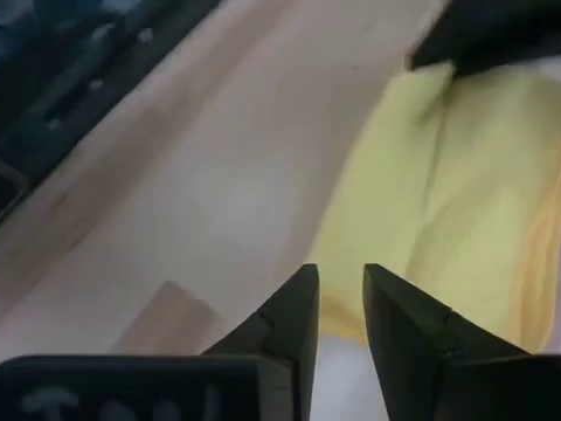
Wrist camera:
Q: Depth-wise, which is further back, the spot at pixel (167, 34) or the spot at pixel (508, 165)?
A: It would be the spot at pixel (508, 165).
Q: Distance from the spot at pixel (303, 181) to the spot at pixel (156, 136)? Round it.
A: I get 6cm.
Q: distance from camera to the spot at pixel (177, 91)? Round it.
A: It's roughly 15cm from the lens.
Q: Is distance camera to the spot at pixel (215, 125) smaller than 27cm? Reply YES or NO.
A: YES
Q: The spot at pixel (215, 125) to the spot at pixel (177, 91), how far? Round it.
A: About 2cm.
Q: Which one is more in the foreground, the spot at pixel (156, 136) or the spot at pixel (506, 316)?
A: The spot at pixel (156, 136) is nearer the lens.
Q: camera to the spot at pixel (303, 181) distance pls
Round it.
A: Roughly 16cm from the viewpoint.
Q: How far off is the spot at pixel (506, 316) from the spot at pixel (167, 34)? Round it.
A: Estimated: 20cm.
